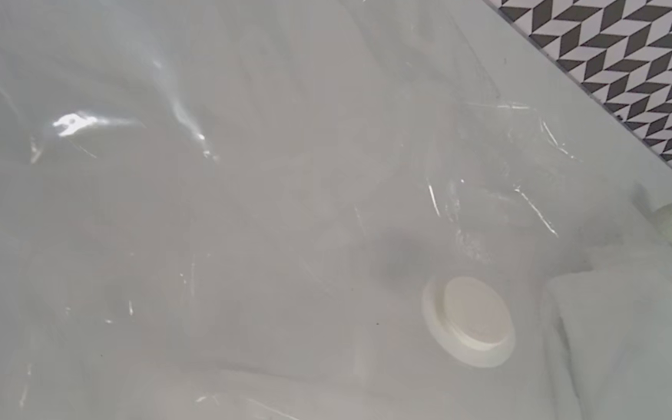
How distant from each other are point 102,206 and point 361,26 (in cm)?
24.6

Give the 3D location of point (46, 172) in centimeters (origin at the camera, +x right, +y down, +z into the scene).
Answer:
(-12.6, -1.6, 21.3)

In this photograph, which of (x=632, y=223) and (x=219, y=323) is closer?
(x=219, y=323)

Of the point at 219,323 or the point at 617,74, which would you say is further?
the point at 617,74

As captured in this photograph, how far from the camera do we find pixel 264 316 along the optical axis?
27.0 centimetres

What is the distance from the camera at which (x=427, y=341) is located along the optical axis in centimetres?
35.5

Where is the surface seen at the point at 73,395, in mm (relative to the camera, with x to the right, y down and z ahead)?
(-109, 72, 192)

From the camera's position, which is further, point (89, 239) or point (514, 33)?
point (514, 33)

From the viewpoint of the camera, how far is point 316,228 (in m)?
0.315

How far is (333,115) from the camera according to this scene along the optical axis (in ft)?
1.169

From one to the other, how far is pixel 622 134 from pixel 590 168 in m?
0.092

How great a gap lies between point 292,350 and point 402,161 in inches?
6.66

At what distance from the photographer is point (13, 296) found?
188 mm

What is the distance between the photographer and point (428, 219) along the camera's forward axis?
1.305 feet

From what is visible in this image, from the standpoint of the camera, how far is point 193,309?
24.3cm

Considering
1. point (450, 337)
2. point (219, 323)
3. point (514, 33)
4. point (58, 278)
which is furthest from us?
point (514, 33)

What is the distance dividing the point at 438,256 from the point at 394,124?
94 mm

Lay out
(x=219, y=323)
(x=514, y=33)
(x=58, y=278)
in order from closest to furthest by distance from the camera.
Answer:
(x=58, y=278), (x=219, y=323), (x=514, y=33)

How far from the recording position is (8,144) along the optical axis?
0.205 m

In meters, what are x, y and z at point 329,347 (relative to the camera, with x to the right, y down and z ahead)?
(-0.004, 0.076, 0.295)

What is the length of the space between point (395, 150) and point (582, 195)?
275 millimetres

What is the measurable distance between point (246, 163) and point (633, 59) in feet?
1.556

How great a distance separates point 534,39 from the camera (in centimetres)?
57.9
